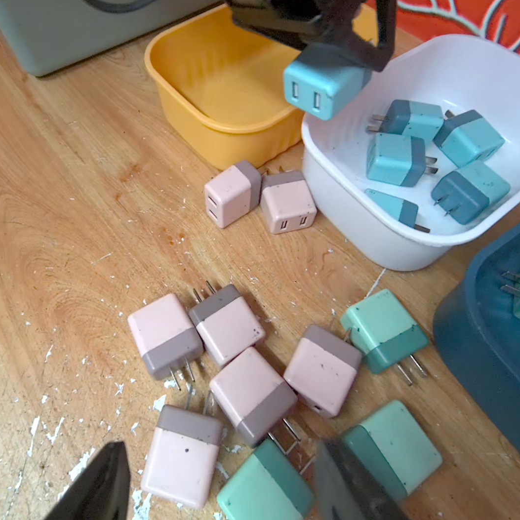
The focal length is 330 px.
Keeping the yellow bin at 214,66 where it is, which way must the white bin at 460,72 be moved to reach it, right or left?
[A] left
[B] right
A
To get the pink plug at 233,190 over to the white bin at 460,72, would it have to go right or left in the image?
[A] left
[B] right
B
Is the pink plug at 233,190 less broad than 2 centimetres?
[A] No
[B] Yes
A
